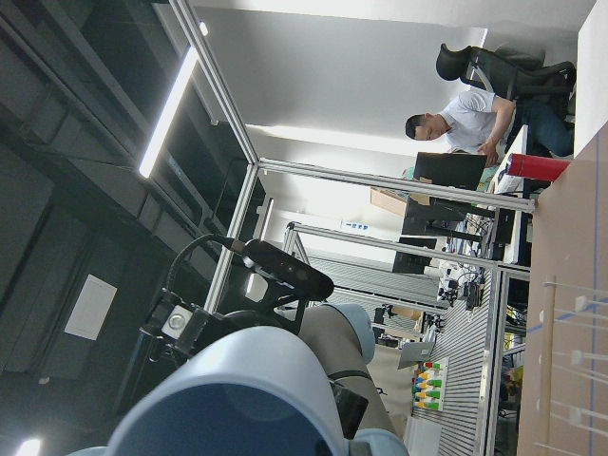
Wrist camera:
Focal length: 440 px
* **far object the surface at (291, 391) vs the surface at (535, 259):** The surface at (535, 259).
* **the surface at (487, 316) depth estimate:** 68.0 in.
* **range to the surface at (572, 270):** 39.5 in.
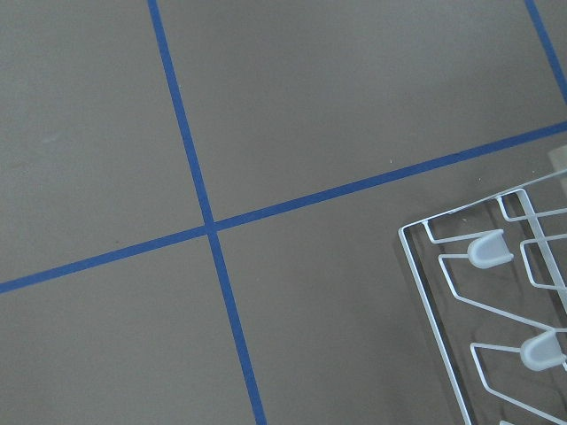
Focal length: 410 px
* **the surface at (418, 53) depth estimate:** 17.6 in.
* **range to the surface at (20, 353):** 16.4 in.
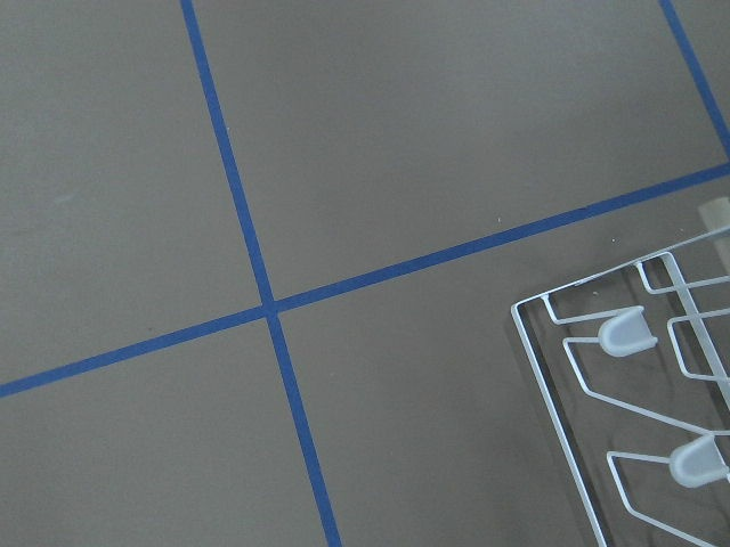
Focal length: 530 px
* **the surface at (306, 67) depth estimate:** 18.1 in.
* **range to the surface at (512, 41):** 18.0 in.
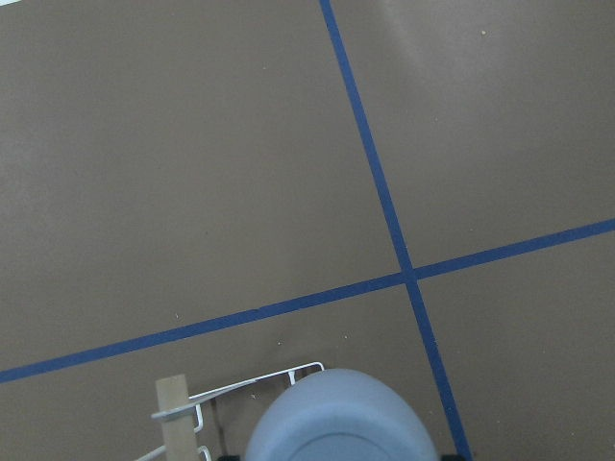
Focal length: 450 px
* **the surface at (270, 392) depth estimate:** 14.4 in.
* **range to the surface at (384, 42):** 17.4 in.
